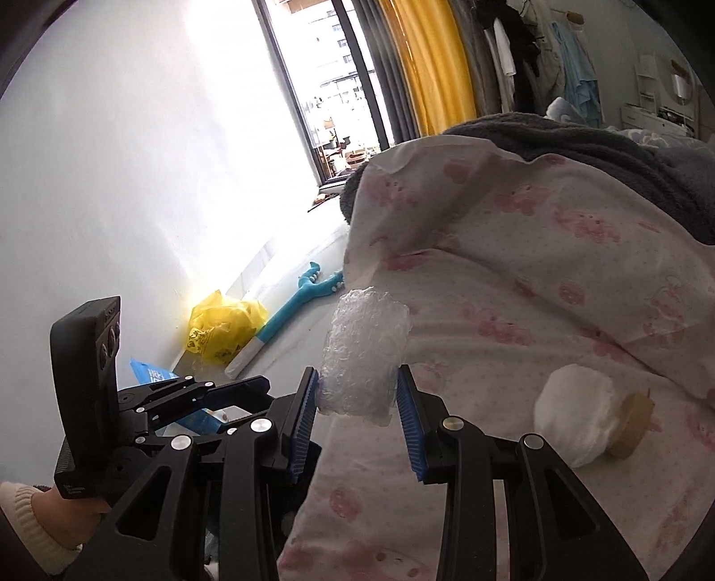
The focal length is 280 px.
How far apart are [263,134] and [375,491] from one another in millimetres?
1884

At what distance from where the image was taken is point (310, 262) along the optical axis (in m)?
1.285

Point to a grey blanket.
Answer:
(581,152)

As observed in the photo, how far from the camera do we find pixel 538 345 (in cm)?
19.8

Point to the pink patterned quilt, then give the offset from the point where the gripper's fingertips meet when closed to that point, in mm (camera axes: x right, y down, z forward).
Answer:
[558,291], offset (194, -47, 84)

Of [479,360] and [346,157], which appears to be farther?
[346,157]

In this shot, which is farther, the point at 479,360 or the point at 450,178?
the point at 450,178

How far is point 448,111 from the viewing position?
139.9cm

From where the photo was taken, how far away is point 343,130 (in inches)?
104.20

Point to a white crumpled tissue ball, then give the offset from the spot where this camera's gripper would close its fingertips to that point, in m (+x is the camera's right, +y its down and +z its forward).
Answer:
(574,413), offset (0.135, 0.033, -0.009)

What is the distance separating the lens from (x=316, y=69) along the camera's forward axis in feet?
6.260

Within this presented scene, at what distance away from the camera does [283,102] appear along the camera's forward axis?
1661 mm

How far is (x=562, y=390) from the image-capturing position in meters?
0.140

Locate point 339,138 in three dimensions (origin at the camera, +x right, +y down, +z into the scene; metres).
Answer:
(-0.182, -1.806, 2.665)

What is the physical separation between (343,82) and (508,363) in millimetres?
3093

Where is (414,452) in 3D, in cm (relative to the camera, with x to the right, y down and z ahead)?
(1.8, 4.7, 7.5)

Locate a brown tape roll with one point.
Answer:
(632,422)

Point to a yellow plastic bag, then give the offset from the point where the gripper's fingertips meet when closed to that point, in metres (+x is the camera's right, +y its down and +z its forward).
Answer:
[221,328], offset (-0.485, 0.061, 0.771)

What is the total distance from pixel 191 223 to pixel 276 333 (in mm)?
610

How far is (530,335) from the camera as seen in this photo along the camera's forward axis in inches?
8.20

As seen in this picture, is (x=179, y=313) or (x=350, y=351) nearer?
(x=350, y=351)

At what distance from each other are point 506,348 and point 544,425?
0.087 meters
